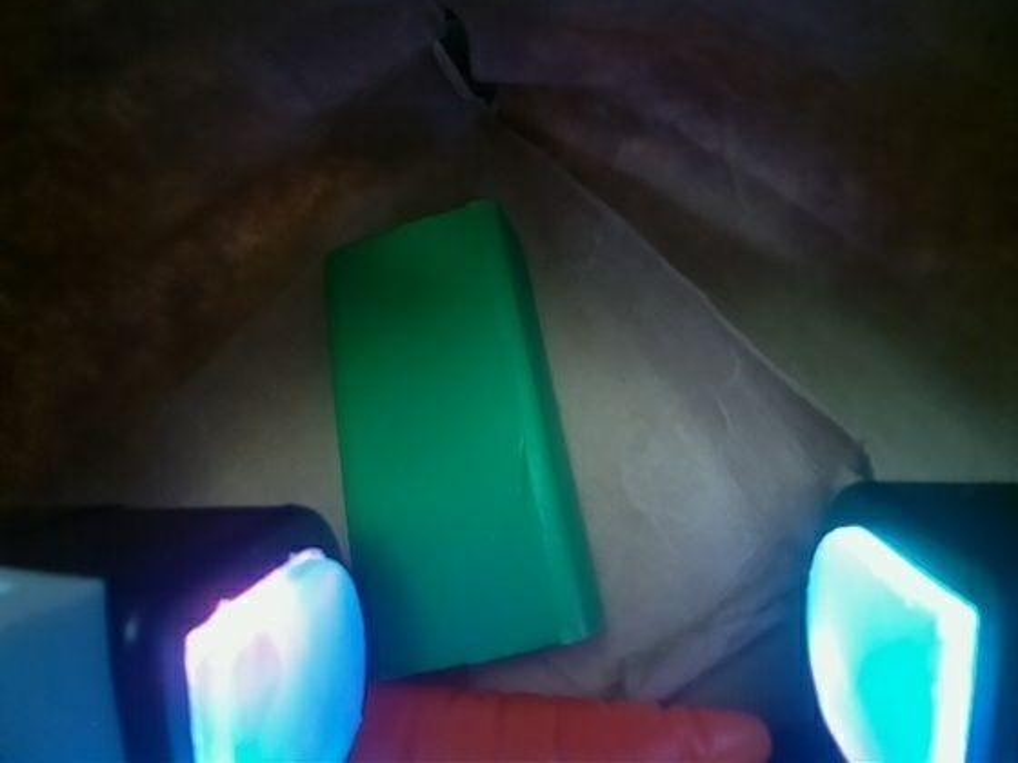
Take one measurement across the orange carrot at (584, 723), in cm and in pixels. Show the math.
Physical span ≈ 4.7 cm
Endpoints: (364, 723), (762, 723)
Span in the image = 762 - 364 = 398 px
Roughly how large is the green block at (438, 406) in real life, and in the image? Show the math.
Physical span ≈ 5.9 cm
Endpoints: (403, 228), (490, 661)
Span in the image = √((490 - 403)² + (661 - 228)²) = 442 px
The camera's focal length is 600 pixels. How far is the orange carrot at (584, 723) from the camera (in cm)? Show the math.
Distance from the camera = focal length × physical span / span in the image = 600 × 4.7 / 398 = 7.1 cm
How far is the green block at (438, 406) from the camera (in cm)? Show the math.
Distance from the camera = focal length × physical span / span in the image = 600 × 5.9 / 442 = 8.0 cm
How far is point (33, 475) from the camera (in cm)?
9.4
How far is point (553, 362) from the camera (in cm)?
9.0
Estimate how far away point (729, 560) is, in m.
0.081
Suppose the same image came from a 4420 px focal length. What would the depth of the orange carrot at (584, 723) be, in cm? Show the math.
Distance from the camera = focal length × physical span / span in the image = 4420 × 4.7 / 398 = 52.2 cm
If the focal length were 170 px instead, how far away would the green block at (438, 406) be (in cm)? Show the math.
Distance from the camera = focal length × physical span / span in the image = 170 × 5.9 / 442 = 2.3 cm
